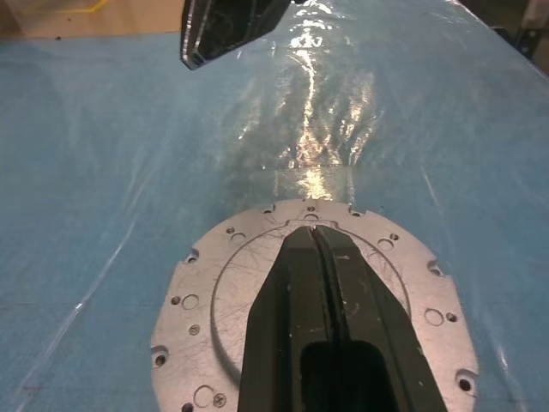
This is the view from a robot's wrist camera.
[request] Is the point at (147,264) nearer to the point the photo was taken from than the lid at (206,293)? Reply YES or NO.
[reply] NO.
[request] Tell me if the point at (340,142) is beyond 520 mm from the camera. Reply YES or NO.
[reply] NO.
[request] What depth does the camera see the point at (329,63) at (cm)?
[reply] Roughly 29.5 cm.
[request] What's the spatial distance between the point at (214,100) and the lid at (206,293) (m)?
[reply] Looks like 0.180 m.
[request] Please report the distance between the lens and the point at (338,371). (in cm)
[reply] Estimated at 6.1 cm.
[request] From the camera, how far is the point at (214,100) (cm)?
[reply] It's about 26.7 cm away.
